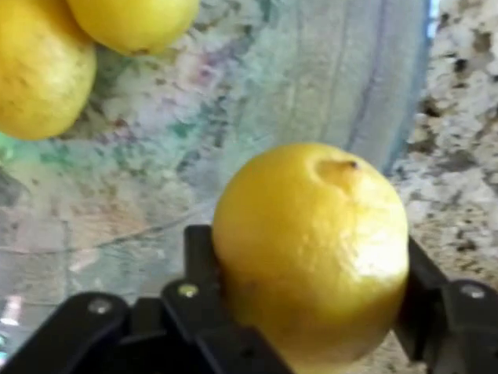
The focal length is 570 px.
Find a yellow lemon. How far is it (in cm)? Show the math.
Pixel: (310, 238)
Edges: (234, 175), (393, 326)
Apparent size = √((393 − 234)² + (326 − 175)²) = 219 px
Real size ≈ 5.3 cm
Depth = focal length × real size / apparent size = 570 × 5.3 / 219 = 13.8 cm
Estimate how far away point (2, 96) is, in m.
0.23
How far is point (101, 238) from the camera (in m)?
0.32
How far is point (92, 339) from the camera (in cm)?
10.6
